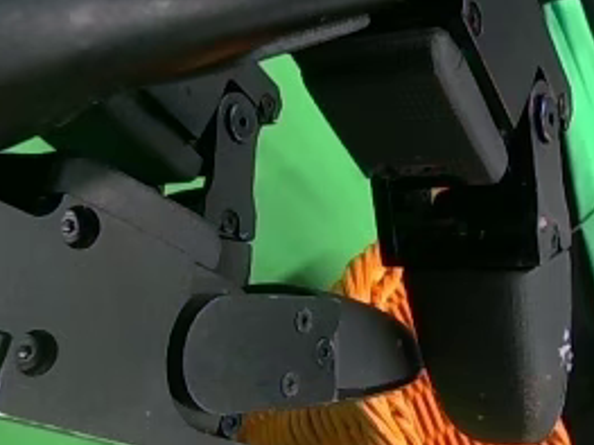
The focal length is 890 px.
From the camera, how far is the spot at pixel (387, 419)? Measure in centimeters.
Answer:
The depth is 26.7 centimeters.
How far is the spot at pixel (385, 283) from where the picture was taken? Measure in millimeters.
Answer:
Estimated at 286 millimeters.
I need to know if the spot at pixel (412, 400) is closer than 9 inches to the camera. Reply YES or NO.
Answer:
NO
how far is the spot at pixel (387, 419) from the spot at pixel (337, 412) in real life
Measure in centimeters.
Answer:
Roughly 1.7 centimeters.
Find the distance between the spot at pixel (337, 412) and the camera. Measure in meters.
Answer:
Roughly 0.275 meters.
